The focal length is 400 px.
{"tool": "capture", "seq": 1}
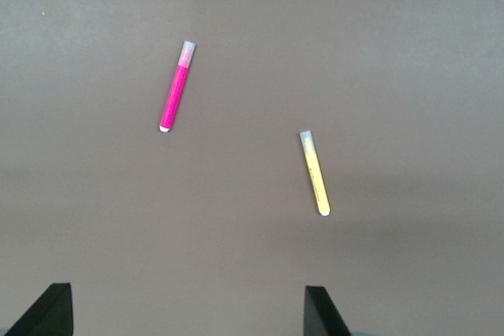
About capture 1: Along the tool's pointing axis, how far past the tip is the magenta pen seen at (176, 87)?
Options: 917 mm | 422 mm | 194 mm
422 mm
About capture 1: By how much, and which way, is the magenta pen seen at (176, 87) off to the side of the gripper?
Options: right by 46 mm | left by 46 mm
left by 46 mm
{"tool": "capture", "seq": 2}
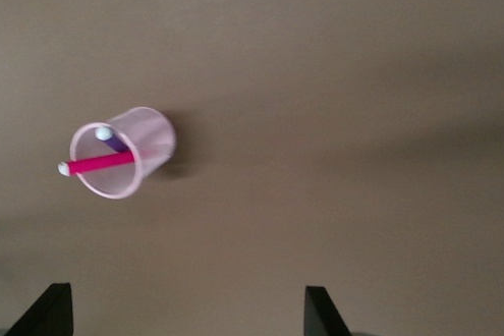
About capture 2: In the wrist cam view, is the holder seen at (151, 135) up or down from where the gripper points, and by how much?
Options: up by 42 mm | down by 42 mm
up by 42 mm
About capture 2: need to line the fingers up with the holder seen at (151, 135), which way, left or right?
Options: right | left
left
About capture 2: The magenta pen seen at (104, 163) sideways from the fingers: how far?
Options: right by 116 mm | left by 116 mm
left by 116 mm
